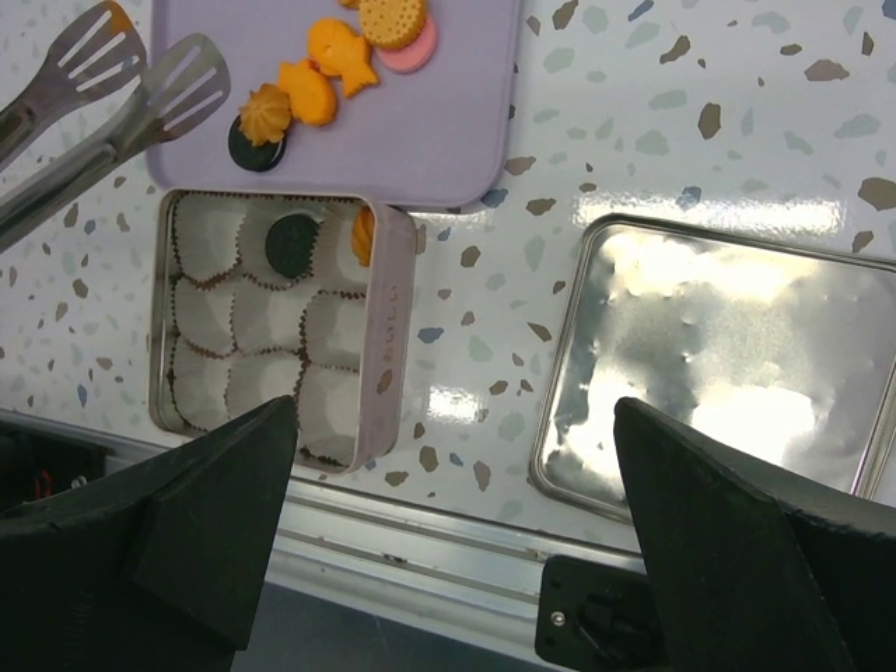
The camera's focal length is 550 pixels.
The orange cookie @ 389,21, left or right of the fingertips, and how much? I need it in centimeters. No need to be exact. Tell me briefly. -> That's 4 cm left.
How far laterally do the gripper fingers have to travel to be aligned with the lilac tray @ 417,139? I need it in centimeters. No need to be exact. Tell me briefly. -> For the lilac tray @ 417,139: 3 cm left.
how far ahead of the gripper tips is the lilac tray @ 417,139 along its axis
I need it in centimeters. No need to be exact. Tell me briefly. -> About 27 cm along the axis.
Sideways, where's the black cookie @ 256,160 compared to the fingertips? I need it in centimeters. No need to be exact. Tell me briefly. -> 15 cm left, approximately.
how much further forward from the gripper tips to the orange cookie @ 389,21
I need it in centimeters. No need to be exact. Tell me briefly. -> That'd be 31 cm.
